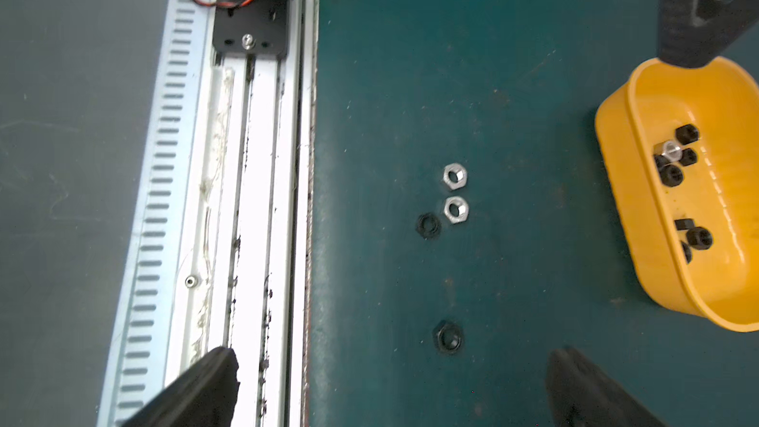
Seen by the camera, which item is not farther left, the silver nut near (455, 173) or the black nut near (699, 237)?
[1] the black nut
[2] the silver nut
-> 1
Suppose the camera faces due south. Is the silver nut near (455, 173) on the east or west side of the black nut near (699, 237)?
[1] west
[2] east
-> 2
